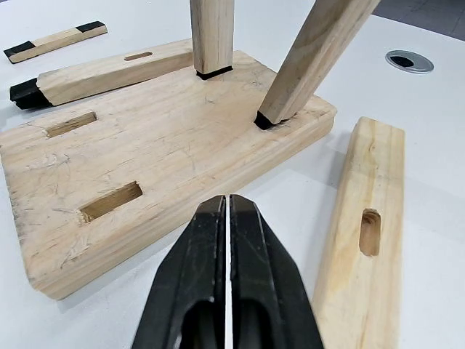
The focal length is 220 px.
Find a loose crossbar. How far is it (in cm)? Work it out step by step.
Location: (56, 39)
Endpoints: (8, 57), (104, 24)
Size in the image = √((104 − 8)² + (57 − 24)²) = 102 px
Physical size ≈ 13.1 cm
Distance = focal length × physical size ÷ size in the image = 220 × 13.1 ÷ 102 = 28.3 cm
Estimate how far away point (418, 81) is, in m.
0.26
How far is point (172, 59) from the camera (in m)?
0.25
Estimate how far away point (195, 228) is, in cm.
7.3
